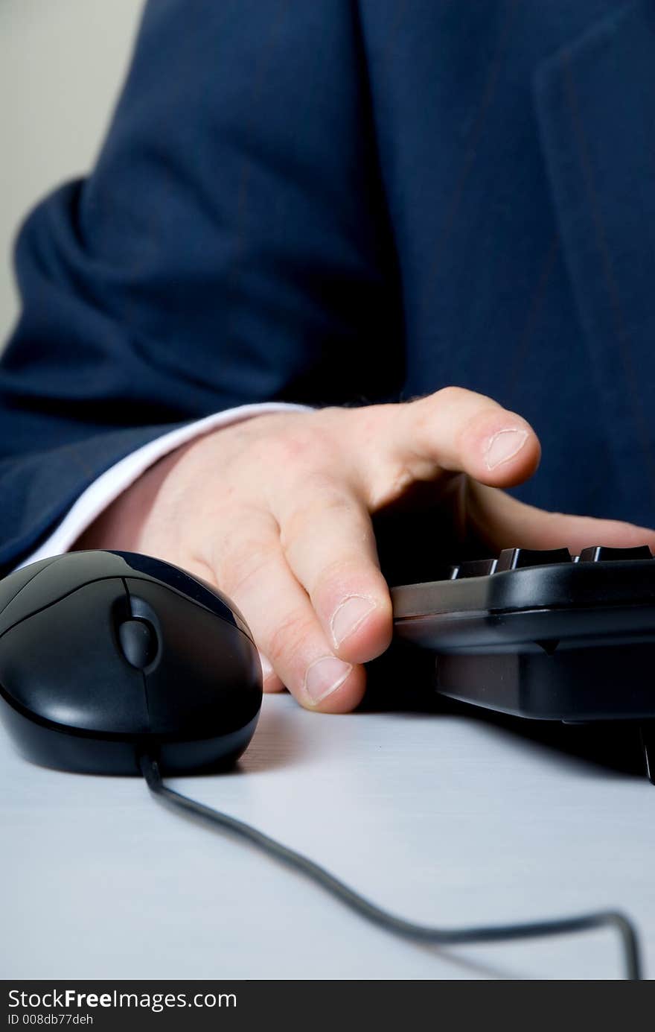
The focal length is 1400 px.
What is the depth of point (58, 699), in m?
0.355
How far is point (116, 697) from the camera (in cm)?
35.4
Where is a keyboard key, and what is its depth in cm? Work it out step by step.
Location: (531, 557)
Edge pixels: (496, 563), (569, 554)
Size in the image = sqrt((569 - 496)^2 + (563 - 554)^2) = 74 px
Physical size ≈ 1.9 cm
Depth = focal length * physical size / size in the image = 1400 * 1.9 / 74 = 35.9 cm
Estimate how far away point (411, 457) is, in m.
0.477
